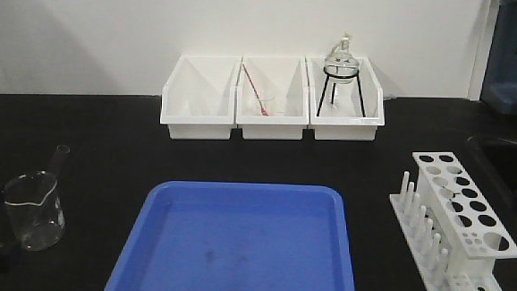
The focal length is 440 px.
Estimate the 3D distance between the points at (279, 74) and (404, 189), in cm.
46.6
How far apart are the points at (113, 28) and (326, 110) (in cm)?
56.4
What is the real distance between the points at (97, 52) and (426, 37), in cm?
82.2
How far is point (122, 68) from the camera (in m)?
1.127
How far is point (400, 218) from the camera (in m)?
0.751
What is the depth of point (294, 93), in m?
1.127
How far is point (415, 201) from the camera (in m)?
0.713
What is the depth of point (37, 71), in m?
1.134
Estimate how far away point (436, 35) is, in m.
1.082
